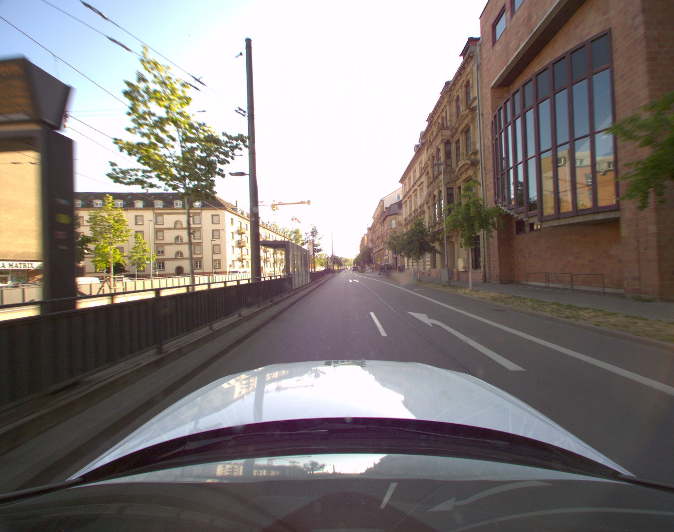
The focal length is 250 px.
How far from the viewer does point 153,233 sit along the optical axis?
171ft

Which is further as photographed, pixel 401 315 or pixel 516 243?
pixel 516 243

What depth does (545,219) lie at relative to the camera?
11.1 m

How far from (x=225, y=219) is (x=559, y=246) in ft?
182

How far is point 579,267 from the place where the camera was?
11848 mm

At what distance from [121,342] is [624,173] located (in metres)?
9.13

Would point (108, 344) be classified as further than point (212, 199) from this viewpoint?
No

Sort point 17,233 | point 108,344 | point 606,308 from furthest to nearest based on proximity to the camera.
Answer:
point 17,233, point 606,308, point 108,344

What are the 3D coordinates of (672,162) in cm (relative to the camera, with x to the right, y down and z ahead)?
(623, -190, 475)

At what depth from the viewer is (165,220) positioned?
172 feet

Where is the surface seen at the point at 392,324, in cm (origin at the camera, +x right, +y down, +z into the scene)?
(136, 158, 674)

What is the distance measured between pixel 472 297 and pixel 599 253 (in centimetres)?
543

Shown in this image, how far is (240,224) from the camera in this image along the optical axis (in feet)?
203

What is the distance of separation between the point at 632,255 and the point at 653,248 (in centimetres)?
66

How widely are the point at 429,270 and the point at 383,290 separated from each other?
15.7 metres

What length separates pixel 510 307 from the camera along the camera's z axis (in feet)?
29.5

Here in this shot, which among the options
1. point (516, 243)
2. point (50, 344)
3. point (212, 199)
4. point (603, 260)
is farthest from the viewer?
point (516, 243)

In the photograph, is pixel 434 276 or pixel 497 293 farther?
pixel 434 276

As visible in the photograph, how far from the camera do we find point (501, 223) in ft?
44.1

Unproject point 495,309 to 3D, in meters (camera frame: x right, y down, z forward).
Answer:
(5.70, 1.64, 9.33)

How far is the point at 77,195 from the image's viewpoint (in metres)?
2.81

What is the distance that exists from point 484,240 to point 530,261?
3.33 meters

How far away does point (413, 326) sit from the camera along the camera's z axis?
6.41 meters
